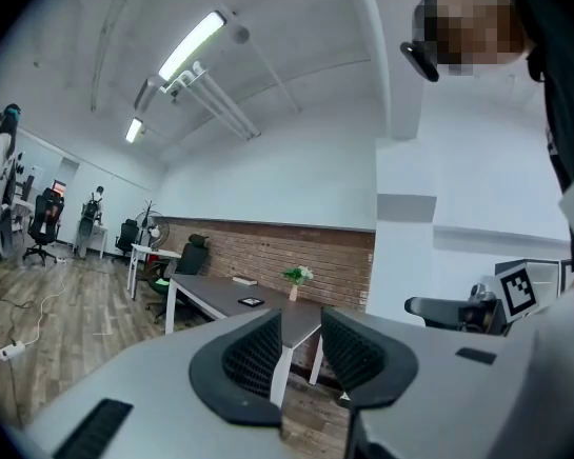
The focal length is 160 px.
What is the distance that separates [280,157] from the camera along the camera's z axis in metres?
1.892

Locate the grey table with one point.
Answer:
(203, 288)

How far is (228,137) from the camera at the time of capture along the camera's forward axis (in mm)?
2820

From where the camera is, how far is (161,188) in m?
4.206

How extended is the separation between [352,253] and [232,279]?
127.0 cm

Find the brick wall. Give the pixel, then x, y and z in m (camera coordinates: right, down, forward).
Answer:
(272,248), at (-0.164, 0.213, 1.740)

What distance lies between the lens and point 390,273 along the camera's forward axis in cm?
93.9

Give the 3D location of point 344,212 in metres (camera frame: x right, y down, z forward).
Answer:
(0.493, -0.152, 1.301)

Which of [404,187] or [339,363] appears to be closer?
[339,363]

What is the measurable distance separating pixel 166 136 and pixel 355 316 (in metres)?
4.775

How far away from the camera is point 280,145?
1964 millimetres

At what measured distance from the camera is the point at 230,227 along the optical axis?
2202mm

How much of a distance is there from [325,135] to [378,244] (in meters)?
1.363

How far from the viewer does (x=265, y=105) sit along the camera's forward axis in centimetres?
207.1

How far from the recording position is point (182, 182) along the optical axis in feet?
10.985

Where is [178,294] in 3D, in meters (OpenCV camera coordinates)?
(-1.718, 0.997, 2.163)

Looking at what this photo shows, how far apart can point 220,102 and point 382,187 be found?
2.249 m

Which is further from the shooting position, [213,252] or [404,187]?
[213,252]

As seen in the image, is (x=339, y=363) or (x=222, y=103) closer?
(x=339, y=363)
